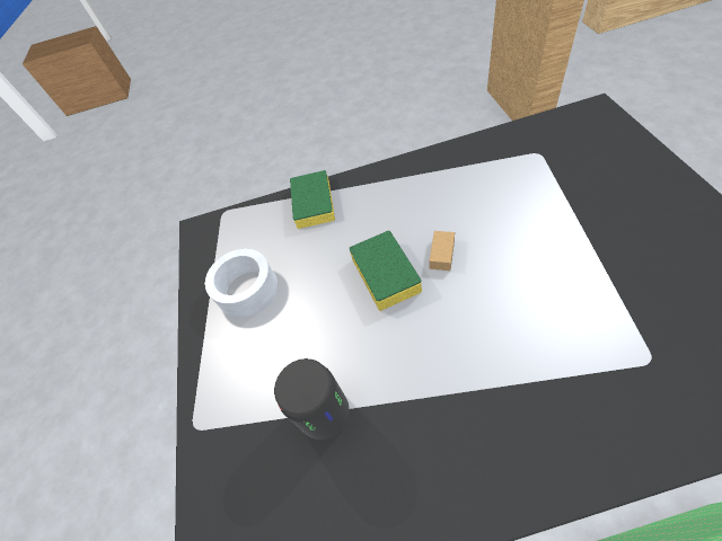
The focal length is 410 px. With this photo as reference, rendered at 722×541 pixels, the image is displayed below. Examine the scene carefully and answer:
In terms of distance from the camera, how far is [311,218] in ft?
2.419

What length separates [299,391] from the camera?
461 mm

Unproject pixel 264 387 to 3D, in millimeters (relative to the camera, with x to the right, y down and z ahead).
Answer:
(-140, 169, 591)

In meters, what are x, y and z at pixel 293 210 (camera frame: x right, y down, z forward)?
(-0.122, -0.110, 0.745)

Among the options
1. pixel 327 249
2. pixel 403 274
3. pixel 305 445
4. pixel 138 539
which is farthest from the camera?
pixel 138 539

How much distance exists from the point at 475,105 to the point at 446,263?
4.843ft

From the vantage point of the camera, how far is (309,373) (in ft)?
1.548

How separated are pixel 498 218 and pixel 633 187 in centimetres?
23.2

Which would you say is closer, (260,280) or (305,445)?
(305,445)

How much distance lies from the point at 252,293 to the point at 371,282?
0.607 feet

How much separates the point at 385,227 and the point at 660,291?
423 millimetres

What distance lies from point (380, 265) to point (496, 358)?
0.711 ft

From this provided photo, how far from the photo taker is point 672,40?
190.1cm

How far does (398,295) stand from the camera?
2.026 ft

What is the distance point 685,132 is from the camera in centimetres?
156.4

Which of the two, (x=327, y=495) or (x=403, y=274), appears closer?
(x=327, y=495)

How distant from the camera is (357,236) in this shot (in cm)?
72.6

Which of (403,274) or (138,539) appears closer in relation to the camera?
(403,274)

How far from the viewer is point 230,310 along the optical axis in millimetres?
647

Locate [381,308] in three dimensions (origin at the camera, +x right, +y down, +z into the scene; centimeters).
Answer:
(3.2, 5.8, 62.5)

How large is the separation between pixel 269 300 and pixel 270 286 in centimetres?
2.4

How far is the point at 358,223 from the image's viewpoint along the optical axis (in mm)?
742

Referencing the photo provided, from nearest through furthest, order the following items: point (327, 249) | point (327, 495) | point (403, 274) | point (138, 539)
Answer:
point (327, 495) < point (403, 274) < point (327, 249) < point (138, 539)
